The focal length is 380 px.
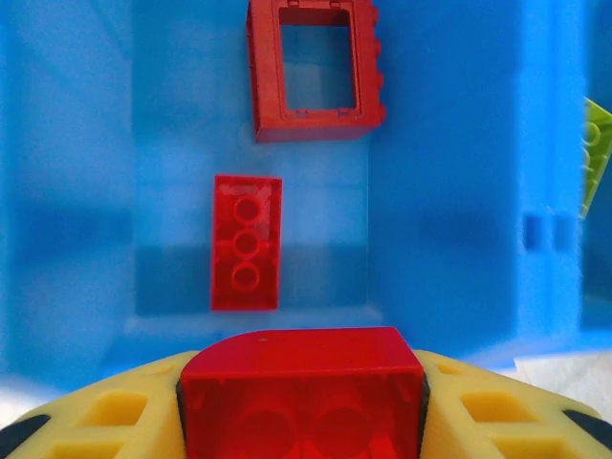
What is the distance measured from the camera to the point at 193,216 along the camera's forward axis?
0.639 feet

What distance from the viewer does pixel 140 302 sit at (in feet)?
0.623

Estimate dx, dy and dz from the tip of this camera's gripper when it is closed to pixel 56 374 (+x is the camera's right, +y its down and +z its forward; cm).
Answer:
(-7.5, 0.9, 2.0)

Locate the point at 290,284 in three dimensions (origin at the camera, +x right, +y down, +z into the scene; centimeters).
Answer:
(-0.6, 3.0, 20.7)

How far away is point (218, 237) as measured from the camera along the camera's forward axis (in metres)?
0.177

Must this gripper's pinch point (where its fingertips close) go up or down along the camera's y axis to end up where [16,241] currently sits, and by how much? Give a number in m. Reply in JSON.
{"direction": "up", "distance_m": 0.033}

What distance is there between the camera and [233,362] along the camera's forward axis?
0.242 ft

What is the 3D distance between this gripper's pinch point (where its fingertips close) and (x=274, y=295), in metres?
0.090

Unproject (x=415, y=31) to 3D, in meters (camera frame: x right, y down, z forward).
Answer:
(0.049, -0.085, 0.159)

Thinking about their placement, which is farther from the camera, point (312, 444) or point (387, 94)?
point (387, 94)

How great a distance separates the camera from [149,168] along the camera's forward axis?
18.9 centimetres

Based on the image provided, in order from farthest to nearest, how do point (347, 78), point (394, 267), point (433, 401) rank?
point (347, 78), point (394, 267), point (433, 401)

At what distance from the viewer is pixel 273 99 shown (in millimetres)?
170

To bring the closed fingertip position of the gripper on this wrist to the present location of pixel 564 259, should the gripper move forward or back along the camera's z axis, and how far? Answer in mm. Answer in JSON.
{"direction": "forward", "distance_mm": 19}

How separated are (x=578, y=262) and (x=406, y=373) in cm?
8.0

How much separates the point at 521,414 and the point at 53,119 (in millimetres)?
135

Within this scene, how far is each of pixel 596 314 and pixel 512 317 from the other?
14.8cm

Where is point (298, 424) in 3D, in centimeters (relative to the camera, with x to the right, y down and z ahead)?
(0.0, 3.6, 7.0)

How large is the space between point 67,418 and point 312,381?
42mm

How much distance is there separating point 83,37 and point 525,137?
5.84 inches

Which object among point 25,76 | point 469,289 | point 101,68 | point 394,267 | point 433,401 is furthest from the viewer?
point 394,267

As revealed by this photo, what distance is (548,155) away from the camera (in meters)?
0.110

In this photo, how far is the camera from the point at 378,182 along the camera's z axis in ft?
0.645

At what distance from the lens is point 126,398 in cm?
6.9

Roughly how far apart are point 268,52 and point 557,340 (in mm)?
158

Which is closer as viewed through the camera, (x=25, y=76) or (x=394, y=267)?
(x=25, y=76)
